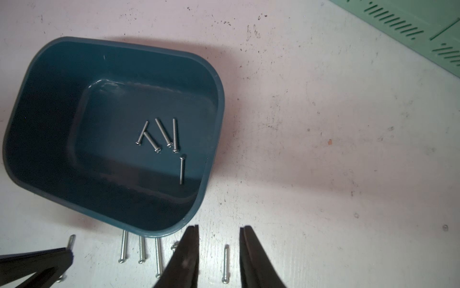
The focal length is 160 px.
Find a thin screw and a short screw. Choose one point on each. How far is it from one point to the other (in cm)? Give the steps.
Thin screw: at (157, 120), depth ≈ 22.2 cm
Short screw: at (157, 147), depth ≈ 21.5 cm
Gap across the image ≈ 3.4 cm
Depth gap = 22.2 - 21.5 = 0.7 cm
Distance = √(gap across the image² + depth gap²) = √(3.4² + 0.7²) = 3.5 cm
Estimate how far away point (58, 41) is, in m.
0.191
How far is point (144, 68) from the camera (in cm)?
20.1
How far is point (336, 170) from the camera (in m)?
0.185
